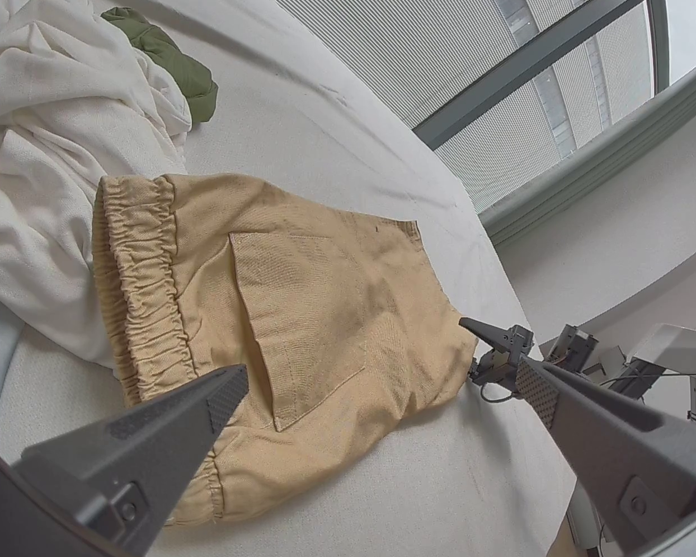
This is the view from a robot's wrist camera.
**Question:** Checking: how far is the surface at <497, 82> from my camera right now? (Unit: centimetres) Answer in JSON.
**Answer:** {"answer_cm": 104}

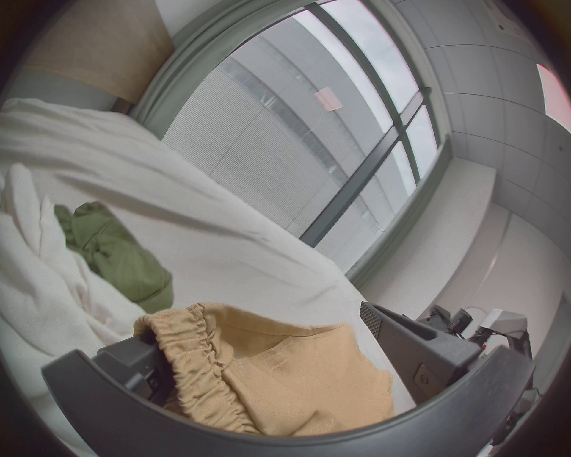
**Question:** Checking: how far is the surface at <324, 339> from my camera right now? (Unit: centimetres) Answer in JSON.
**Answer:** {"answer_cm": 26}

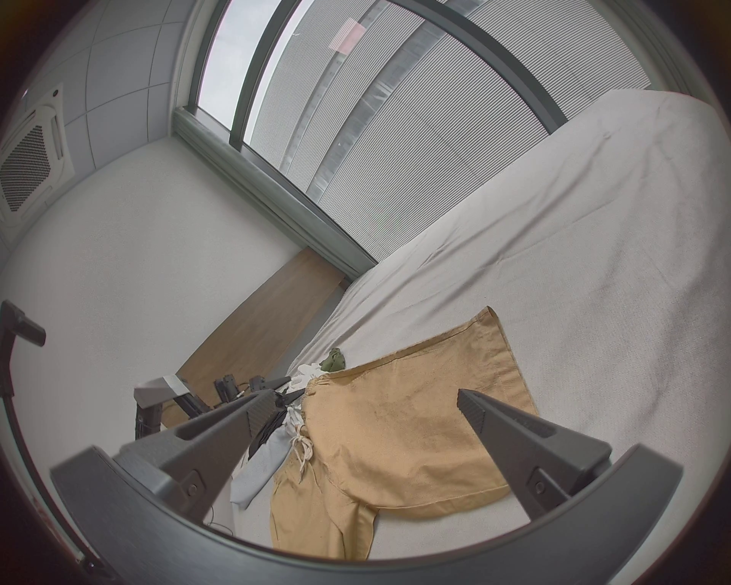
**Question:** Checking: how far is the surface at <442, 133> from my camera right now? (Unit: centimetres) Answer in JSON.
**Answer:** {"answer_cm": 77}

